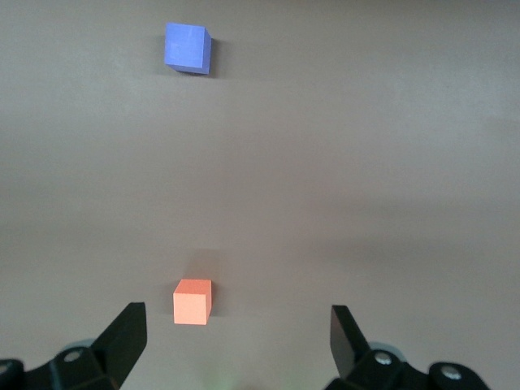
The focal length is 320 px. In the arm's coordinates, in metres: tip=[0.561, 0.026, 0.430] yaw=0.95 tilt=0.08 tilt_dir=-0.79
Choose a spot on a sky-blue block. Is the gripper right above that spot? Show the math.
Sky-blue block: pixel (188, 42)
Where the gripper would land: (256, 184)
Offset right in the picture ≈ -0.100 m
Offset up in the picture ≈ 0.231 m
Picture right, in the arm's axes = (cos(yaw), sin(yaw)) = (cos(0.95), sin(0.95)) = (0.582, 0.813)
Picture up, in the arm's axes = (-sin(yaw), cos(yaw)) = (-0.813, 0.582)
Move = offset right × picture right + offset up × picture up = -0.100 × (0.582, 0.813) + 0.231 × (-0.813, 0.582) = (-0.246, 0.053) m
Target = tip + move = (0.561, 0.026) + (-0.246, 0.053) = (0.315, 0.079) m
Length of the move = √((-0.246)² + 0.053²) = 0.252 m
Lined up (within 0.02 m)? 0.252 ≥ 0.02, so no
